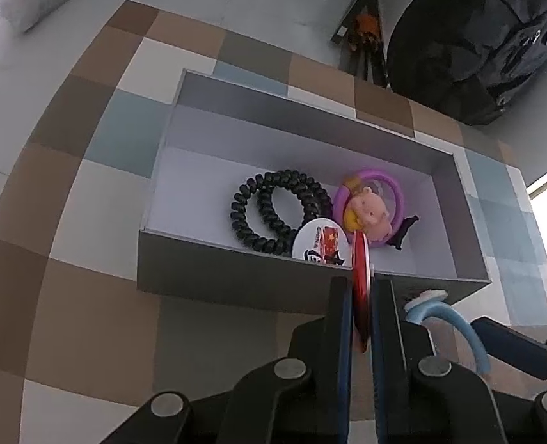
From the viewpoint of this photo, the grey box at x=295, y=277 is 17.3 centimeters away.
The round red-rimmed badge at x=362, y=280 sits 11.2 centimeters from the camera.
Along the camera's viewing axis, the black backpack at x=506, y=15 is 40.0 centimeters out.
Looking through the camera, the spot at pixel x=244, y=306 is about 20.7 centimeters away.
